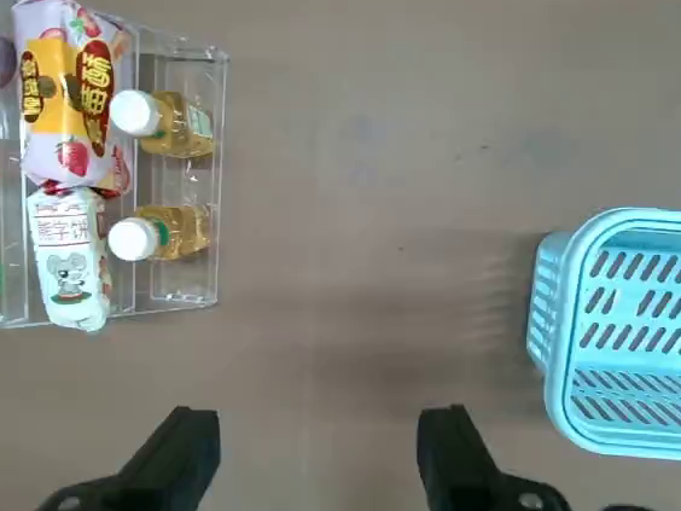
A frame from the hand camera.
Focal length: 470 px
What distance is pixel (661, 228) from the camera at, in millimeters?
410 millimetres.
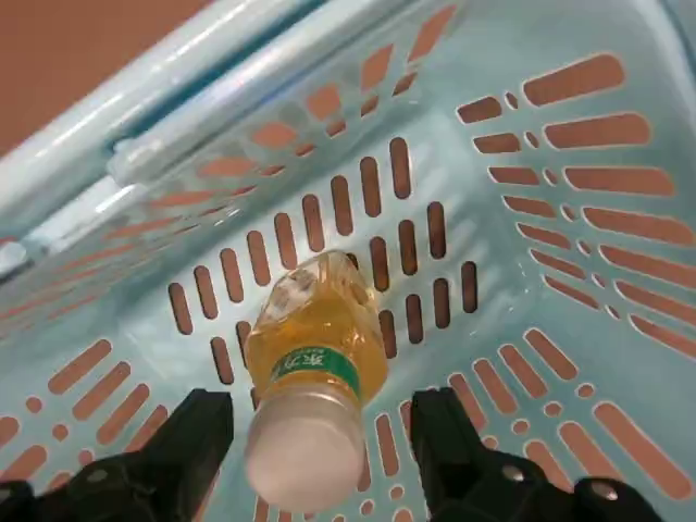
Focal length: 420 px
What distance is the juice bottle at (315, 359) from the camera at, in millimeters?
165 millimetres.
